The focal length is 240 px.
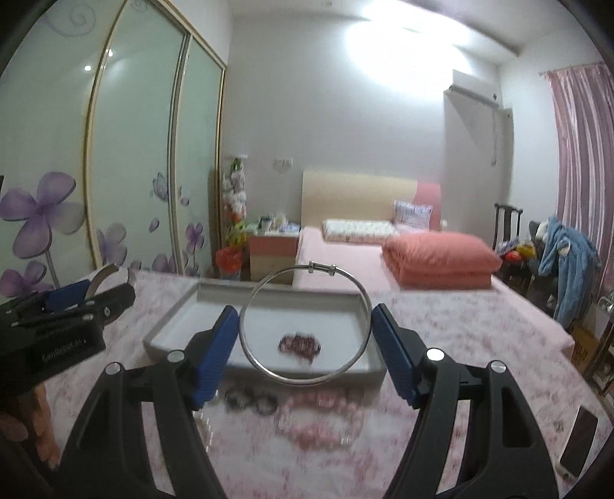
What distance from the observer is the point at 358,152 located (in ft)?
7.186

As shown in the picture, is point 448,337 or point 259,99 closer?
point 448,337

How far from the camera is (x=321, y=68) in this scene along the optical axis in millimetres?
1927

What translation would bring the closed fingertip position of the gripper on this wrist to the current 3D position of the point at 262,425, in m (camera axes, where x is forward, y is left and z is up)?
(0.069, 0.047, -0.150)

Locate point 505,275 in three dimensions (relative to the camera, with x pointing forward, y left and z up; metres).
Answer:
(1.663, -1.929, -0.233)

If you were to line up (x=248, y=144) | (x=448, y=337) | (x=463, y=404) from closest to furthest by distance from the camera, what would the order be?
1. (x=463, y=404)
2. (x=448, y=337)
3. (x=248, y=144)

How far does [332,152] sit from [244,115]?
3.248ft

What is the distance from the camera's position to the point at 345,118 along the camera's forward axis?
2.091 metres

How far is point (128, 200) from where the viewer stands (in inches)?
40.83

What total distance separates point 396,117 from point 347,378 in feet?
8.356

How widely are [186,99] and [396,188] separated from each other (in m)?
2.096

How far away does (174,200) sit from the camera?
149.5 centimetres

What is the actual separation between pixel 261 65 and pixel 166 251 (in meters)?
2.102

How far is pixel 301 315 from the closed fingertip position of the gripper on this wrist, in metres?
0.299

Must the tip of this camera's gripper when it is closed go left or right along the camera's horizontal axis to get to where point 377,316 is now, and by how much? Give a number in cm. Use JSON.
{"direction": "right", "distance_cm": 3.4}

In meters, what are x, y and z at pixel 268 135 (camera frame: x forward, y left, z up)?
(2.159, 0.383, 1.162)

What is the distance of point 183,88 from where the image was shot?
1.300 meters

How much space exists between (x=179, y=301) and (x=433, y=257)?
47.65 inches

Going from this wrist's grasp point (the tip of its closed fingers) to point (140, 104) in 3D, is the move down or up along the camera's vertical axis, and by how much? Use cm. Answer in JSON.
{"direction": "up", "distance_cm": 89.9}

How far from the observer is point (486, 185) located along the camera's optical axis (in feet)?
7.223

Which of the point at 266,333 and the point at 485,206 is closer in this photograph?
the point at 266,333

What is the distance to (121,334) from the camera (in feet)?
0.975

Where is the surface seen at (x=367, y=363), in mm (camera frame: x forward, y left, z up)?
(298, -87, -158)

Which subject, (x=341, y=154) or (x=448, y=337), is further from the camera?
(x=341, y=154)

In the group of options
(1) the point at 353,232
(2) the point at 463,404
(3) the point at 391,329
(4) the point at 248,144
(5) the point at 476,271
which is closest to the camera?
(3) the point at 391,329

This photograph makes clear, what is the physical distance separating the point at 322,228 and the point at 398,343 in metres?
2.129

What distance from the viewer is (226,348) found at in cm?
9.4
